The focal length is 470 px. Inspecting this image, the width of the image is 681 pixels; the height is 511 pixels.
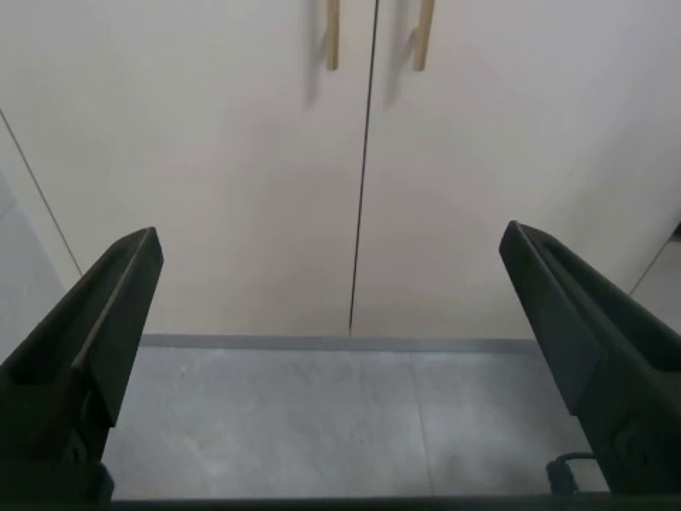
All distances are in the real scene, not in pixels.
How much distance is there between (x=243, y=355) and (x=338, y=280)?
26.5cm

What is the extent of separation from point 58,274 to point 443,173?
50.3cm

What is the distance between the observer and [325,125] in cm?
44.7

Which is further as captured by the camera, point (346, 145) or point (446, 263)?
point (446, 263)

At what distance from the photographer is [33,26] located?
1.207ft

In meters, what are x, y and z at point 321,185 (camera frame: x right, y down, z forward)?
(-0.021, -0.075, 0.494)

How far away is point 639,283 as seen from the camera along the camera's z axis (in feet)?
2.071

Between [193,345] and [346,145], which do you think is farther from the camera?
[193,345]

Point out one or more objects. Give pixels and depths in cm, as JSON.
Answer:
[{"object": "cabinet doors", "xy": [271, 169], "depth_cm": 47.6}]

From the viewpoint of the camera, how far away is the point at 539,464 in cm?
68.1

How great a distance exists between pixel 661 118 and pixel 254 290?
0.474 meters

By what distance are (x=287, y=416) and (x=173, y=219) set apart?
1.175 ft

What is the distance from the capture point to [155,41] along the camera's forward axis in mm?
383

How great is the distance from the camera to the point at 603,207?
54.2 cm

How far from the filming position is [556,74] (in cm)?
43.0

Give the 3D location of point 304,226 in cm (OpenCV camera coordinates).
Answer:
(-4.3, -3.4, 53.1)

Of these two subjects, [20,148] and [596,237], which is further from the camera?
[596,237]

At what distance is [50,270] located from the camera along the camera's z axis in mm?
574
